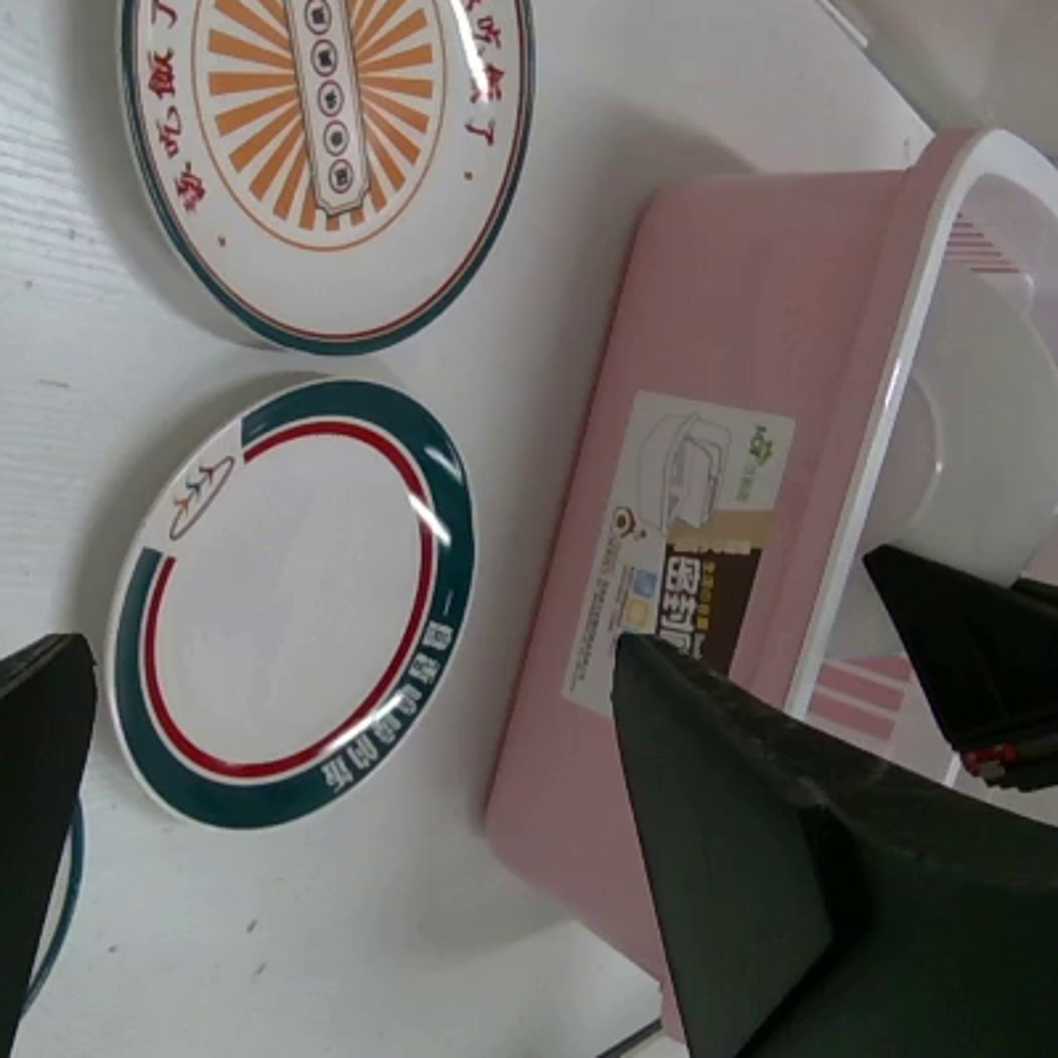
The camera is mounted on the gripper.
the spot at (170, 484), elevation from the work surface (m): 0.016
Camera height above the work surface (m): 0.287
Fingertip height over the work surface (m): 0.188
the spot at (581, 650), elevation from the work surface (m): 0.039
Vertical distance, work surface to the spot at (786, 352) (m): 0.099
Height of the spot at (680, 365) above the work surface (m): 0.051
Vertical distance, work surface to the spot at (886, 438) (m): 0.150
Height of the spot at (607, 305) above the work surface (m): 0.000
